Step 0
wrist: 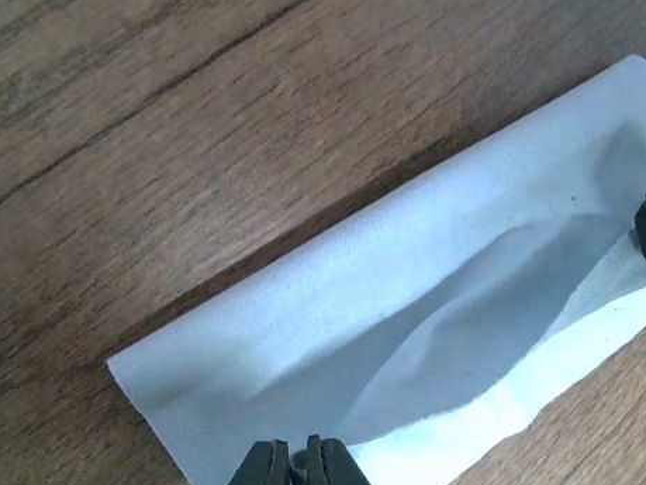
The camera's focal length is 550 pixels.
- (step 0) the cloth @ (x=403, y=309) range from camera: 119 mm
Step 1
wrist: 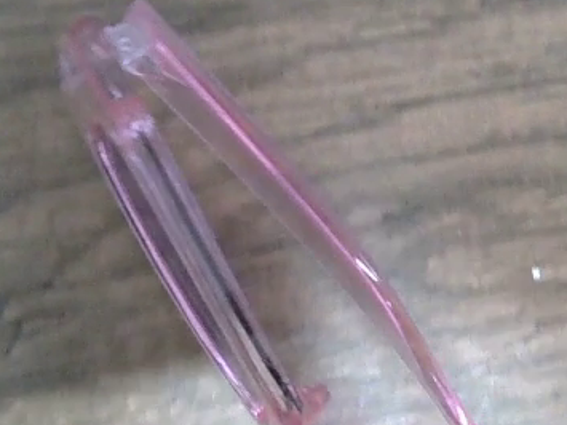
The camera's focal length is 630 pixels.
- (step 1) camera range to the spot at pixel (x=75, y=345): 114 mm
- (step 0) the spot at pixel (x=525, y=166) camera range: 127 mm
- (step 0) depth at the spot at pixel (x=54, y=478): 94 mm
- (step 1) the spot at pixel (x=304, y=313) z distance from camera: 121 mm
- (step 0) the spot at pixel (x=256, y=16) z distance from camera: 103 mm
